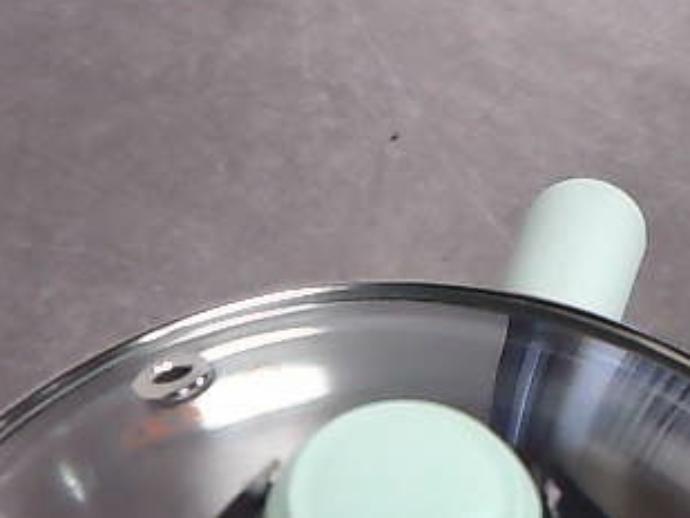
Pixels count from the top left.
> please estimate depth for the point at 465,358
a) 184 millimeters
b) 92 millimeters
a
> please estimate depth for the point at 534,181
a) 808 millimeters
b) 460 millimeters
c) 262 millimeters
d) 1418 millimeters
b
> please estimate depth for the point at 177,130
a) 244 millimeters
b) 492 millimeters
c) 121 millimeters
b
